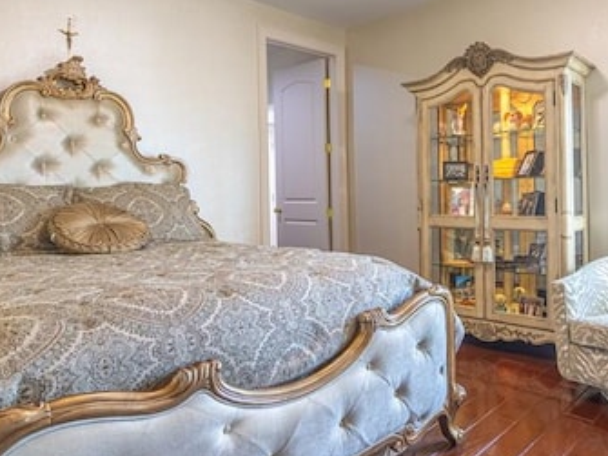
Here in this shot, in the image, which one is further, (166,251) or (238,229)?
(238,229)

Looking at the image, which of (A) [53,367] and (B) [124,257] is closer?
(A) [53,367]

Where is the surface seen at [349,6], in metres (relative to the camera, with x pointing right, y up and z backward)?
(0.38, 1.80, -3.88)

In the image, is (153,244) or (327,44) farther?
(327,44)

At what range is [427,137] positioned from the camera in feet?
11.1

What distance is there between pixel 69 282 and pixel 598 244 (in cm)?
285

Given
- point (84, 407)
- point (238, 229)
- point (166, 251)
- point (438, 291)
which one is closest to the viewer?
point (84, 407)

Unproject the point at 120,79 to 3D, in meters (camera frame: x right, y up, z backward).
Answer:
(-1.12, 0.95, -3.30)

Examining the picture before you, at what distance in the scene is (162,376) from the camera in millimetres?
1334

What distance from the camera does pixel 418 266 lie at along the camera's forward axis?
12.7ft

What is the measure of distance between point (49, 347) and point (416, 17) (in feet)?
11.8

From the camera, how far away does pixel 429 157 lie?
11.1ft

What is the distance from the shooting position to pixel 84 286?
1.61 meters

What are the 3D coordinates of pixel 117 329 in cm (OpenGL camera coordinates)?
(-43, -23, -130)

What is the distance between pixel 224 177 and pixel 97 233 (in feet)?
4.43

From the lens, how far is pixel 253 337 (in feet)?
4.89

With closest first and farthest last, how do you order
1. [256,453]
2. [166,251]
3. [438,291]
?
[256,453]
[438,291]
[166,251]

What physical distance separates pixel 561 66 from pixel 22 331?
9.10 feet

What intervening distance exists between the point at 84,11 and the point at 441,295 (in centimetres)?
267

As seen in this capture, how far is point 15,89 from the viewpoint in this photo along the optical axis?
9.46ft

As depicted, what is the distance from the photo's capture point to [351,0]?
376 centimetres

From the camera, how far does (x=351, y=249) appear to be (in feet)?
14.8

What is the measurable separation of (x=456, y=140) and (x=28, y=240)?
250 centimetres
